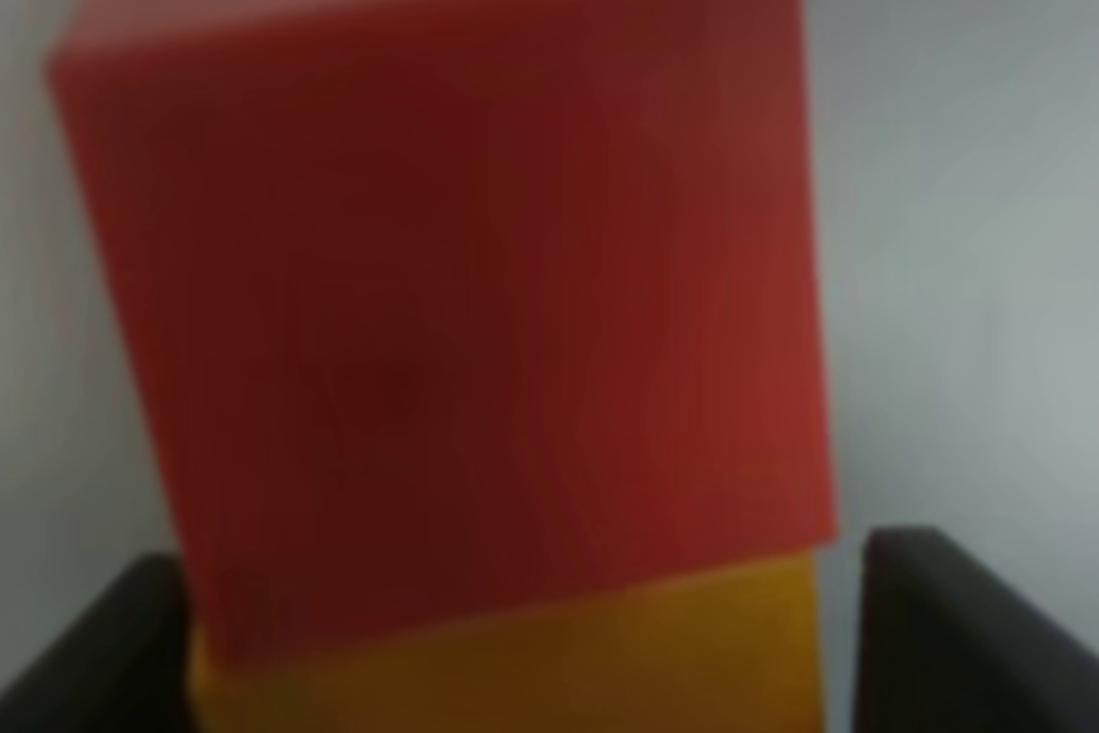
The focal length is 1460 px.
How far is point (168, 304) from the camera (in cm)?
8.6
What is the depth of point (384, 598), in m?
0.096
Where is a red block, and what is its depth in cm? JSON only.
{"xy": [450, 243], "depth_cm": 8.6}
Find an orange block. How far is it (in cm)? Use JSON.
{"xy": [508, 690], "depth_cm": 10.4}
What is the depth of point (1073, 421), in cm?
14.2
